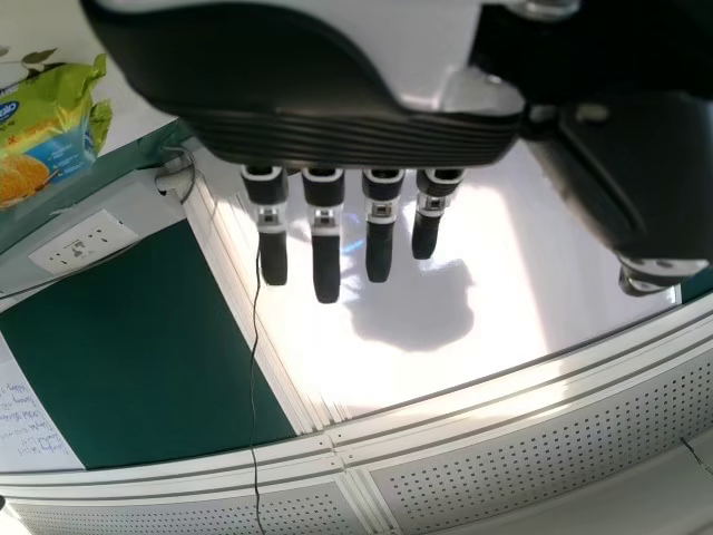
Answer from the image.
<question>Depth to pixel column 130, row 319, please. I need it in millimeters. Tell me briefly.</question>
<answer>I'd say 649 mm.</answer>
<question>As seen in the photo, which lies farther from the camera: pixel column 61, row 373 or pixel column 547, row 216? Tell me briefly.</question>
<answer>Pixel column 61, row 373, by depth.</answer>
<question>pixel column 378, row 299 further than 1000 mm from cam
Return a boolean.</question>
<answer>False</answer>
